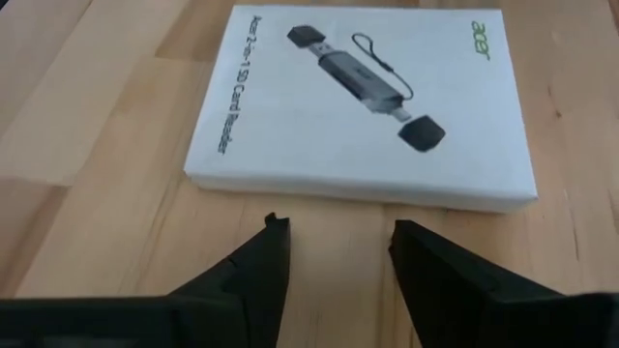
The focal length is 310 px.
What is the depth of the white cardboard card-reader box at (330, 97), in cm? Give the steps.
Physical size ≈ 11.1 cm
Opposite edges: (209, 89), (520, 112)
Apparent size = √((520 − 209)² + (112 − 89)²) = 312 px
Depth = focal length × physical size / apparent size = 310 × 11.1 / 312 = 11.0 cm
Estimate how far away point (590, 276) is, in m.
0.096
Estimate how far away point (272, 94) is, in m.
0.115
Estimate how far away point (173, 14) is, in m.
0.155
